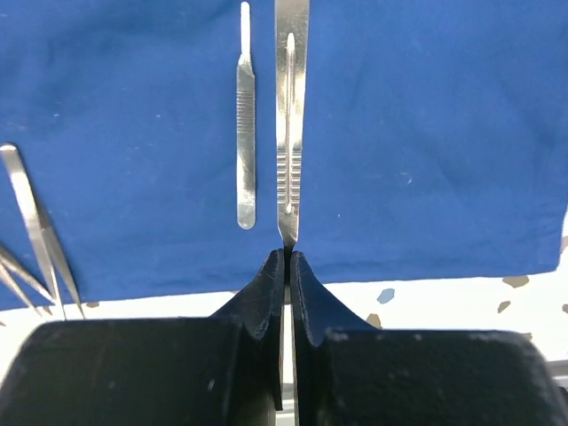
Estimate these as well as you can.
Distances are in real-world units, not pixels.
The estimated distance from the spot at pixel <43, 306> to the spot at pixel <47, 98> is 15.2 cm.
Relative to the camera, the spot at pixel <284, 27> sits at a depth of 11.9 cm.
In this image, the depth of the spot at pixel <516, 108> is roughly 18.3 cm.
